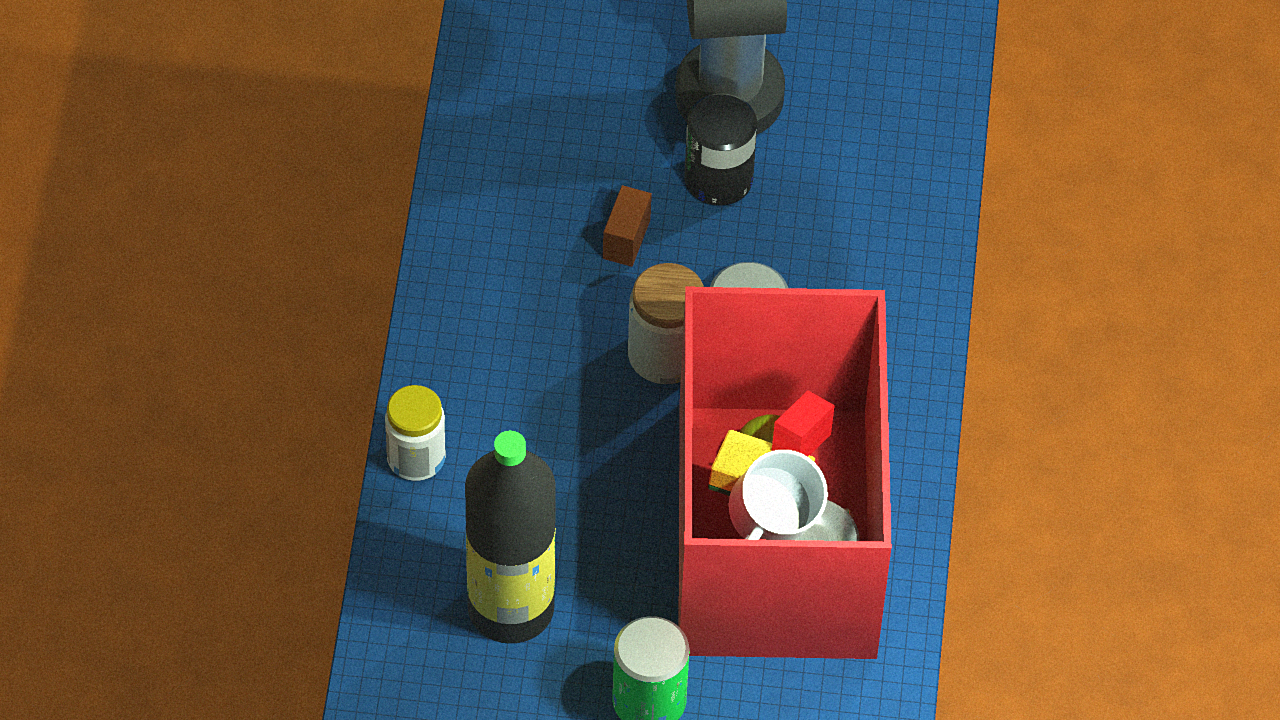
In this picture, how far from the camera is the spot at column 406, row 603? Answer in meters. roughly 4.71 metres
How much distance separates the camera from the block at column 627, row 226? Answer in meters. roughly 4.91 metres
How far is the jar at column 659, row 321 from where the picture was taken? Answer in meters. roughly 4.76 metres
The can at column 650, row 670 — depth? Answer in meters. roughly 4.55 metres
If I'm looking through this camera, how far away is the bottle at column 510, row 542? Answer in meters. roughly 4.52 metres
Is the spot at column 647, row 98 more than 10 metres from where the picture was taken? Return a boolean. false
